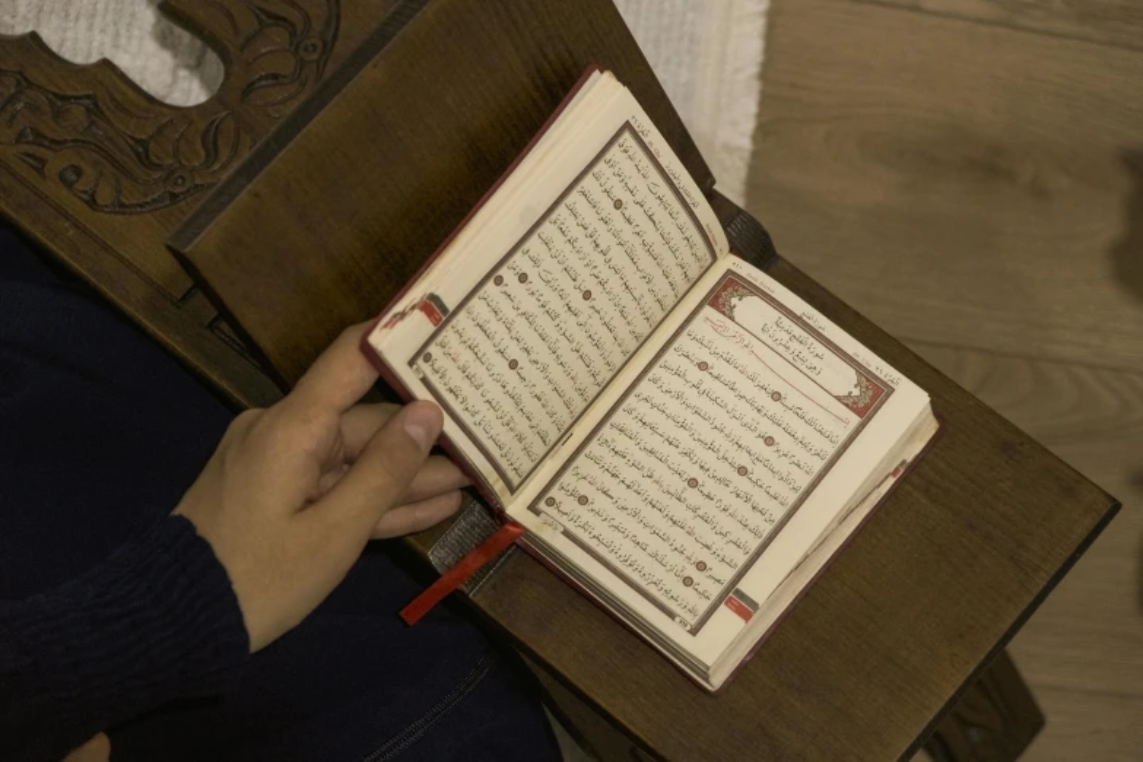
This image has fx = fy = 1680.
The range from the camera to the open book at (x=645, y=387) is eighty centimetres.
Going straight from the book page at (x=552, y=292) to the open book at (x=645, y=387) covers eight centimetres.
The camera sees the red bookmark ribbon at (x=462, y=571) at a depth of seventy-eight centimetres.
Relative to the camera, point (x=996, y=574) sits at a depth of eighty centimetres.
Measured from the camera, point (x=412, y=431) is seventy-two centimetres away.
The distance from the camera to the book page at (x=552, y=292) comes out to seventy-five centimetres.
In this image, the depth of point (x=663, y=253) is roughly seventy-eight centimetres.
